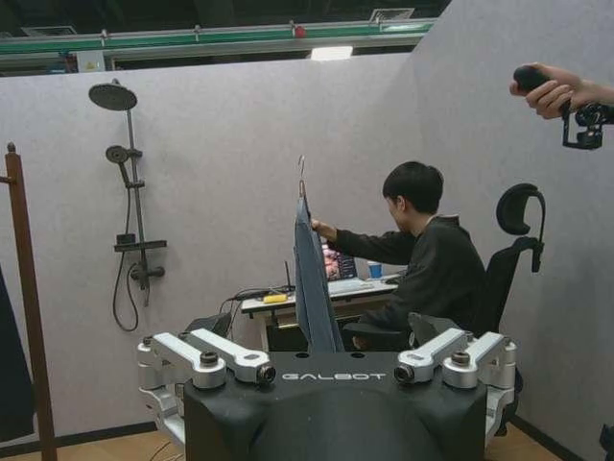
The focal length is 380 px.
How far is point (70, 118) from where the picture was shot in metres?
2.232

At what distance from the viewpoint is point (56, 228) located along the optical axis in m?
2.207

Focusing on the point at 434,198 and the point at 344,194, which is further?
the point at 344,194

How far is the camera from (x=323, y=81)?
2.411 meters

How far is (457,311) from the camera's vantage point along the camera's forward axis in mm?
1236

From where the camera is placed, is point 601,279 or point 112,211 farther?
point 112,211

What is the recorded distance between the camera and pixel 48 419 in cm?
144.0

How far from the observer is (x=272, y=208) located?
2352 mm

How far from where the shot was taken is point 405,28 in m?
4.206

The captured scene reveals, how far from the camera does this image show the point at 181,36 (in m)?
3.888

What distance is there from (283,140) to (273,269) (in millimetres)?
812

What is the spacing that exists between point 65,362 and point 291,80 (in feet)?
7.196

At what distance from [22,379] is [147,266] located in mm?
1228

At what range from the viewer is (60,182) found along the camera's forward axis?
87.27 inches

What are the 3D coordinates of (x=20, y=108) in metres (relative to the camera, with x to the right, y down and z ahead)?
(-1.673, -0.738, 2.205)

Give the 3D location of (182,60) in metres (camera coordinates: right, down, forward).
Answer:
(-1.485, -2.134, 4.616)

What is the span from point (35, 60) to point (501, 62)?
4.243m

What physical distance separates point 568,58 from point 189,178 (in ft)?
6.322

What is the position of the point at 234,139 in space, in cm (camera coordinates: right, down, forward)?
(-42.4, -57.8, 233.7)

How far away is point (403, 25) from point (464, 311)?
13.073 ft

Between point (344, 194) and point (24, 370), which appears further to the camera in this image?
point (344, 194)

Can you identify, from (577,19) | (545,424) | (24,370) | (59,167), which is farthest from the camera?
(59,167)

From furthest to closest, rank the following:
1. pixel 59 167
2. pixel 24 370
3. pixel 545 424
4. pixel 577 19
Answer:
pixel 59 167 → pixel 545 424 → pixel 577 19 → pixel 24 370
